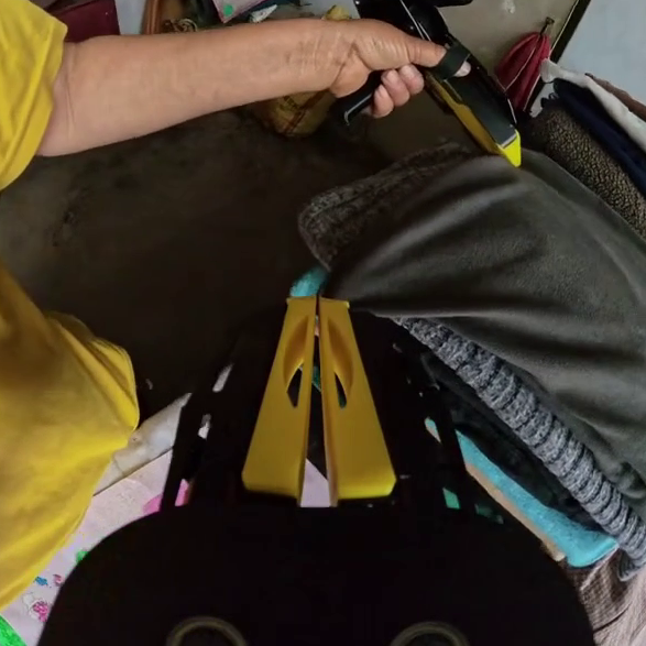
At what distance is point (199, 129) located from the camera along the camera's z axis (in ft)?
6.233

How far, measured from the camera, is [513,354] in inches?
7.89

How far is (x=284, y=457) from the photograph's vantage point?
0.217ft

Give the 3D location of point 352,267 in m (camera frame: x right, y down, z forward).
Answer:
(0.023, -0.043, 0.237)

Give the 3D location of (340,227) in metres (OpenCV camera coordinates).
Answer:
(0.016, -0.085, 0.264)

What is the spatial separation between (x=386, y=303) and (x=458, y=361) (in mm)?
74

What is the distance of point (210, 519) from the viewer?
0.048 metres

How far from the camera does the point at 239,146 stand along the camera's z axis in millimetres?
1858

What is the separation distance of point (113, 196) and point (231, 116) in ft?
3.489

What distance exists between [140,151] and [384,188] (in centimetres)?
236.8

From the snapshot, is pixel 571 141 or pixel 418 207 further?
pixel 571 141

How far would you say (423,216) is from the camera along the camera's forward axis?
234mm

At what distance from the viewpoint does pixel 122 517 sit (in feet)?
1.943

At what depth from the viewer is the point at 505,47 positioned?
108.1cm

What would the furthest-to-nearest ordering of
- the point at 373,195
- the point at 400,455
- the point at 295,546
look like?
the point at 373,195 → the point at 400,455 → the point at 295,546

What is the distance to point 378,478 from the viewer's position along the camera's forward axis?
6.2 centimetres

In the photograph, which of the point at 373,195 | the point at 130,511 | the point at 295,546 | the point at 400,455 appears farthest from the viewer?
the point at 130,511

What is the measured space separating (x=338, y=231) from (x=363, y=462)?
226mm

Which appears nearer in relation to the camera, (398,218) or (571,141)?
(398,218)

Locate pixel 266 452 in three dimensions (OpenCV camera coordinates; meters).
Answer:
(-0.013, 0.030, 0.067)

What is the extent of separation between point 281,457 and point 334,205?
0.834 ft

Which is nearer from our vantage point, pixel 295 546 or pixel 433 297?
pixel 295 546

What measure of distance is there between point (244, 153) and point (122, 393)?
72.59 inches
